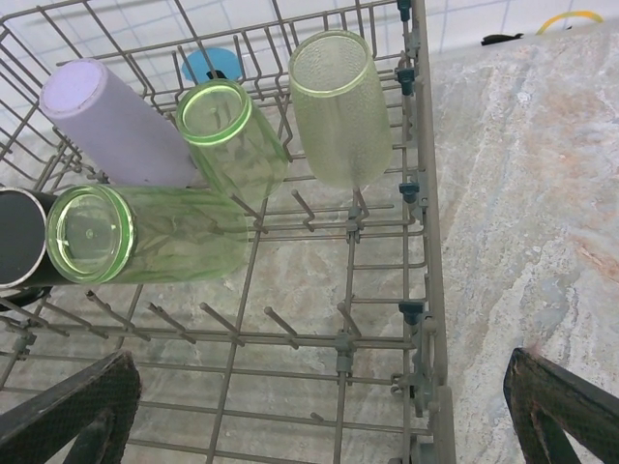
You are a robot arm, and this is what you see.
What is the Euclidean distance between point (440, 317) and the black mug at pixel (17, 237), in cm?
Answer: 31.5 cm
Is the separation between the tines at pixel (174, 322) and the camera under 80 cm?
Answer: yes
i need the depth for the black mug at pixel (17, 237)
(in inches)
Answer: It's 11.5 in away.
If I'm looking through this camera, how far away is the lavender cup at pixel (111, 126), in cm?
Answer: It's 30.9 cm away.
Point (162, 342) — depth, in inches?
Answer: Point (162, 342) sits about 13.9 in away.
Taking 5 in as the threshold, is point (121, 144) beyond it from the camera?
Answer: yes
